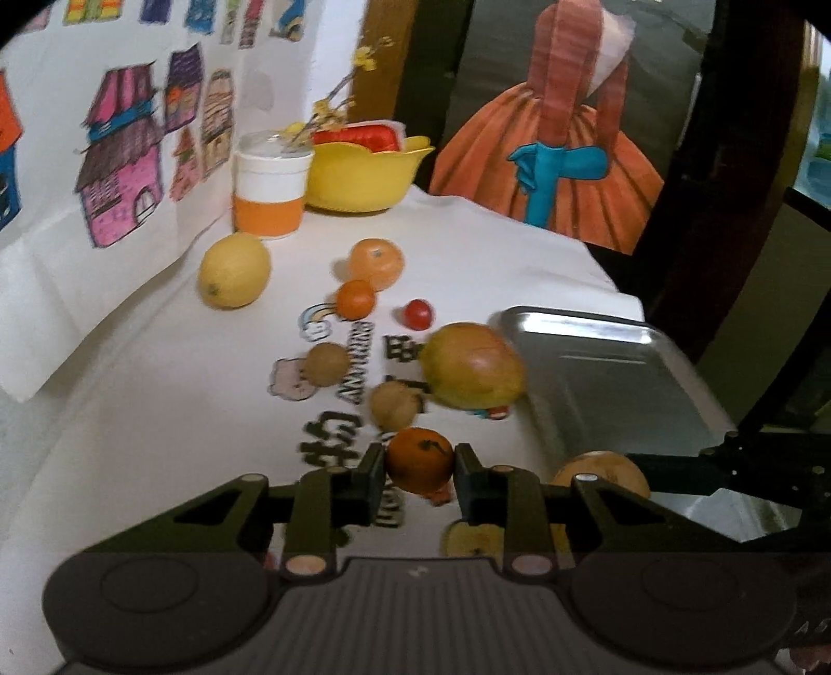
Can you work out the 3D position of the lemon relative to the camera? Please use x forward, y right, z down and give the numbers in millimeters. 249, -131, -63
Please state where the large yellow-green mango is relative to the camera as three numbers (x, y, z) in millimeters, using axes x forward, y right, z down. 216, 30, 8
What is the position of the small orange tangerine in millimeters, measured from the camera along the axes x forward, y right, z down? 140, 1, 38
